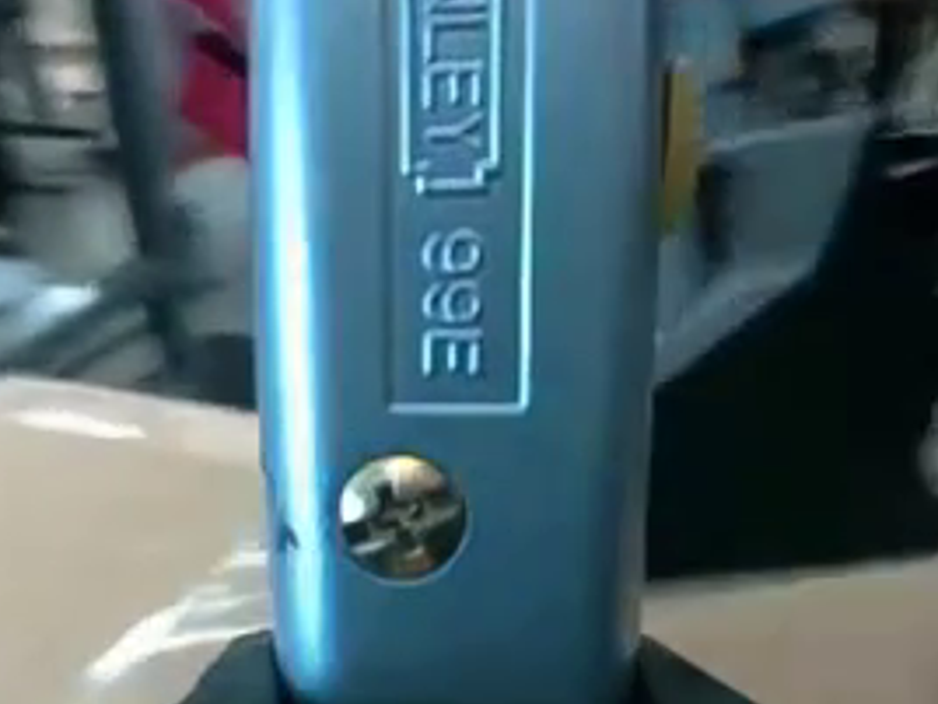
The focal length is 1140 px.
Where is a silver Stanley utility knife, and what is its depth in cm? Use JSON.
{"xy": [456, 57], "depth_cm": 7.4}
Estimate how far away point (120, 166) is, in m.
1.97
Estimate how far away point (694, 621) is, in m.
0.23
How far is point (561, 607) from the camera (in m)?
0.08
